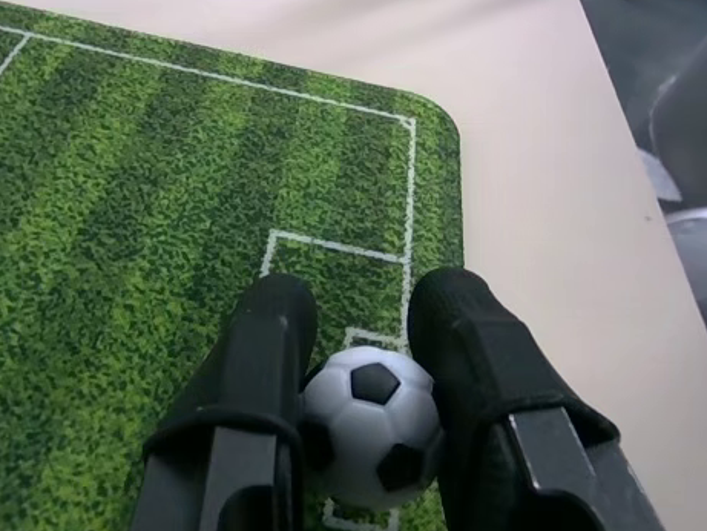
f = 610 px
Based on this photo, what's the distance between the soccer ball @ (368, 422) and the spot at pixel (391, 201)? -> About 77 mm.
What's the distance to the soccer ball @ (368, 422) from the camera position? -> About 78 mm.
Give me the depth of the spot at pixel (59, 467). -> About 94 mm.
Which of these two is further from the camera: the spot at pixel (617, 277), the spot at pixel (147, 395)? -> The spot at pixel (617, 277).
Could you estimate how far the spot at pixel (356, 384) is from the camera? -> About 81 mm.
